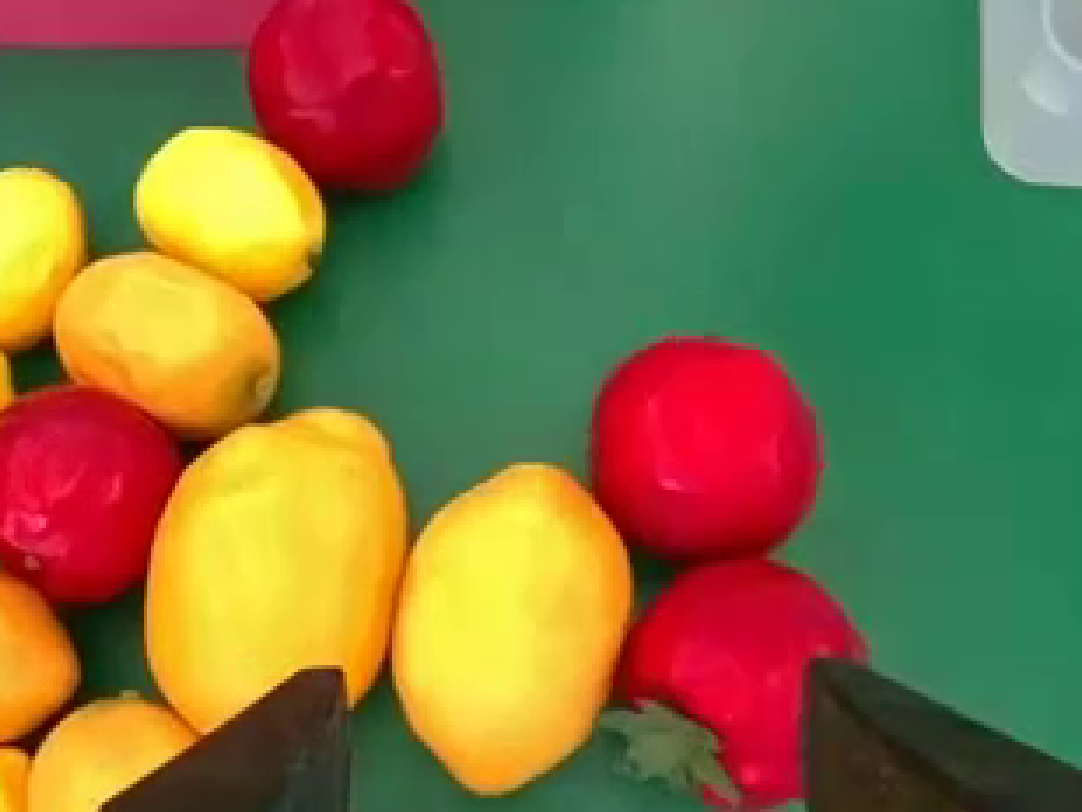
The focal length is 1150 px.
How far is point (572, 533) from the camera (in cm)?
32.1
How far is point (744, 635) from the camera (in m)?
0.318
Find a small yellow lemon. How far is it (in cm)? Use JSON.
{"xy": [5, 232], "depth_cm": 38.1}
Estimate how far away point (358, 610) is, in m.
0.326
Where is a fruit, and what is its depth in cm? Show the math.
Location: (516, 568)
Edges: (464, 785), (551, 468)
Size in the image = √((551 − 464)² + (785 − 468)²) = 329 px
Actual size ≈ 9.5 cm
Depth = focal length × actual size / size in the image = 1150 × 9.5 / 329 = 33.2 cm
